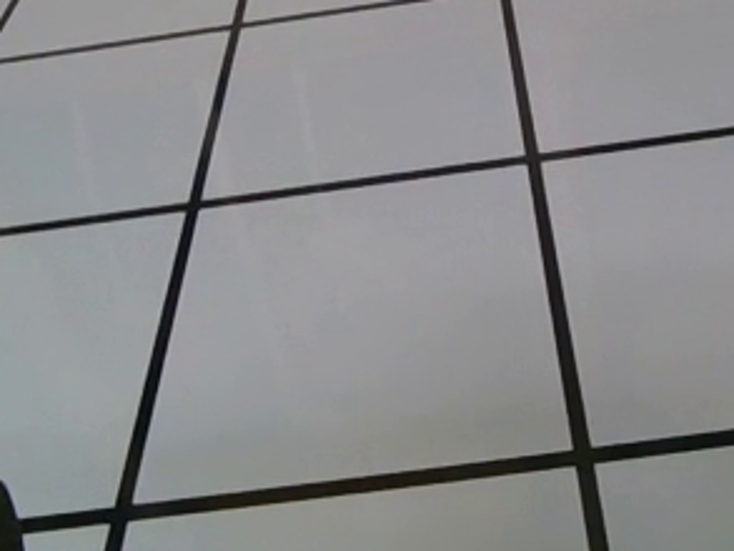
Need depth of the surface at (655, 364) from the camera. 22.3 cm or so.
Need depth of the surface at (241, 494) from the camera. 22.3 cm or so.
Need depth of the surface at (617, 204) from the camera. 26.1 cm or so.
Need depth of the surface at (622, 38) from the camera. 31.5 cm or so.
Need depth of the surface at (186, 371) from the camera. 25.1 cm or so.
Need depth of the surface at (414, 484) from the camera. 21.6 cm or so.
